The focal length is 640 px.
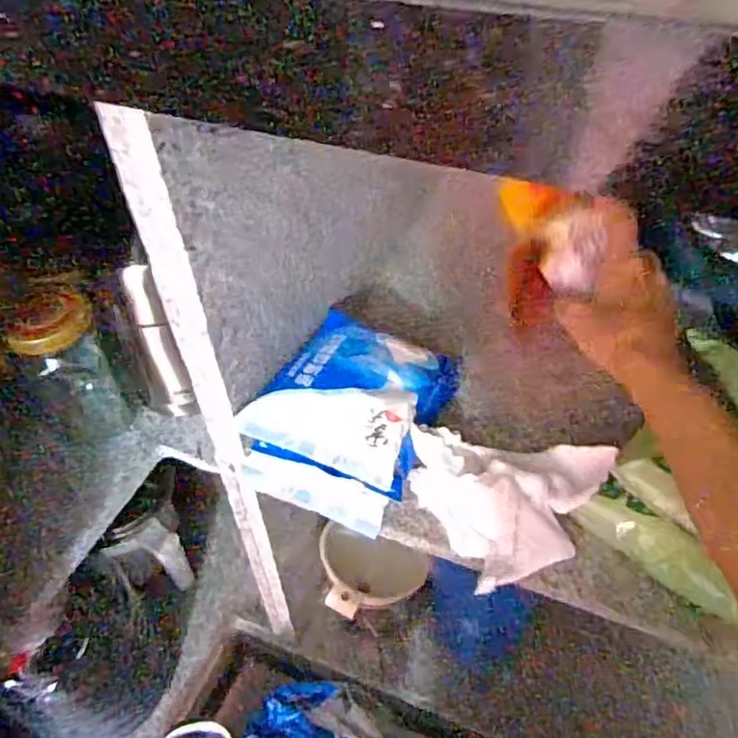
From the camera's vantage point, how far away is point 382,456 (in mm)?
456

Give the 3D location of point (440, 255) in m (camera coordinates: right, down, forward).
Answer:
(0.075, -0.118, 0.693)

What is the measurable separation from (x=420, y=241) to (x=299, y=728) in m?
0.50

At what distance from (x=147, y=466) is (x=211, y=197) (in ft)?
0.87

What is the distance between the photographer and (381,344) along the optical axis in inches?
20.64

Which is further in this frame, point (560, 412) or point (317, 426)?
point (560, 412)

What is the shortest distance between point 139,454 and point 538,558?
336 mm

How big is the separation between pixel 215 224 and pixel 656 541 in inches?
14.46

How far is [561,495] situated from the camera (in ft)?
1.55

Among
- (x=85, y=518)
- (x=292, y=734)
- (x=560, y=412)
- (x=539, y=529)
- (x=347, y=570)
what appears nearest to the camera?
(x=292, y=734)

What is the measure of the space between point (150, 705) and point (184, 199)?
2.102 ft

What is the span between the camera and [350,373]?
499 mm

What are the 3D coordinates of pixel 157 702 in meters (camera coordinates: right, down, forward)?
(-0.254, 0.401, 0.737)

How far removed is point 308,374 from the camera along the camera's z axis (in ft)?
1.62

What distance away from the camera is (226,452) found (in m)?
0.51

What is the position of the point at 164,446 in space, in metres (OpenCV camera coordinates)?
(-0.175, 0.067, 0.544)

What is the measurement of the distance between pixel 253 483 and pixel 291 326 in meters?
0.13

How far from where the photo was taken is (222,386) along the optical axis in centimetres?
44.7

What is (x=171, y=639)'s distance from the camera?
0.78 meters

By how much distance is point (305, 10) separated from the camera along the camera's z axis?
50.4 centimetres

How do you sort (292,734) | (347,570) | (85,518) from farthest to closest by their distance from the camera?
(347,570)
(85,518)
(292,734)

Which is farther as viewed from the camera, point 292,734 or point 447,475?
point 447,475

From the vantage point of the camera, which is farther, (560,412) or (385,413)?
(560,412)
